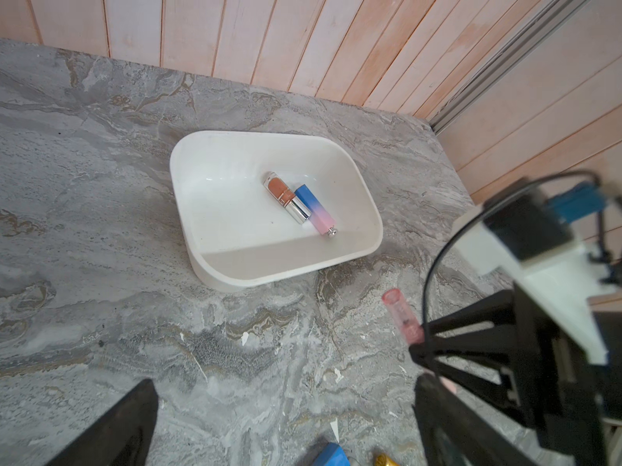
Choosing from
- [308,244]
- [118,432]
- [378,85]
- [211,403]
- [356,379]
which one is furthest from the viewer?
[378,85]

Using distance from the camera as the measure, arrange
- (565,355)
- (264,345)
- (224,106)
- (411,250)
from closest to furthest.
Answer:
(565,355) < (264,345) < (224,106) < (411,250)

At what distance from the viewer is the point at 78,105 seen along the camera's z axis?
0.908ft

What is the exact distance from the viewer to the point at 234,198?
0.33 metres

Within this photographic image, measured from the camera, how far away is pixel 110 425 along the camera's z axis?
0.213 ft

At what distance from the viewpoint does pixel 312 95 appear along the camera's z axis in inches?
20.97

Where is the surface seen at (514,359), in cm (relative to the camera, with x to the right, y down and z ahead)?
(12.0, 7.1, 16.7)

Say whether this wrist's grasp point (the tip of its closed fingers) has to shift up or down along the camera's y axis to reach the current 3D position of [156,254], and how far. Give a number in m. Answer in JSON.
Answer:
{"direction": "up", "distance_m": 0.032}

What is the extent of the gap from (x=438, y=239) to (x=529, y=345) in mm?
367

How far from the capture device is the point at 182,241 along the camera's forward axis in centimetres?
27.2

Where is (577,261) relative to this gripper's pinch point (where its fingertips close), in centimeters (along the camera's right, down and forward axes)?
(14.4, -3.8, 5.3)

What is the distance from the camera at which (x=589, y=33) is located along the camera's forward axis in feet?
1.81

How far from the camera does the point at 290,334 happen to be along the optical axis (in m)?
0.29

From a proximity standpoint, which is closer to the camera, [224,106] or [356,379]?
[356,379]

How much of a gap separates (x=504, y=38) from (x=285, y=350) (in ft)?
2.46

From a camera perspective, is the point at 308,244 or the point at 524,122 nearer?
the point at 308,244

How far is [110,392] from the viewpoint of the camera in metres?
0.19

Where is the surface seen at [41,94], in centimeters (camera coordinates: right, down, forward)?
(-29.5, -14.3, 26.1)

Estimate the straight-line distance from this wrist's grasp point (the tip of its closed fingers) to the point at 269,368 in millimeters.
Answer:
191

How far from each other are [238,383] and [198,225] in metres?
0.16

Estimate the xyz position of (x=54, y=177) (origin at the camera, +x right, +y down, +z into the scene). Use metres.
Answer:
(-0.253, -0.052, 0.235)

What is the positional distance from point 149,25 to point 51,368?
383 millimetres

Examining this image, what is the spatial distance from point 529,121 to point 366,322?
1.973ft

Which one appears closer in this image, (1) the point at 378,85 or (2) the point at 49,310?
(2) the point at 49,310

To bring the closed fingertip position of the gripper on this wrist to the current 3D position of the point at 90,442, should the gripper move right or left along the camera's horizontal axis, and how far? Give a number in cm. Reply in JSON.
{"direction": "left", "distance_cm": 4.6}

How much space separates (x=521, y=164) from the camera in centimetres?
65.2

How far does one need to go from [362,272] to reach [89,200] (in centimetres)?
33.7
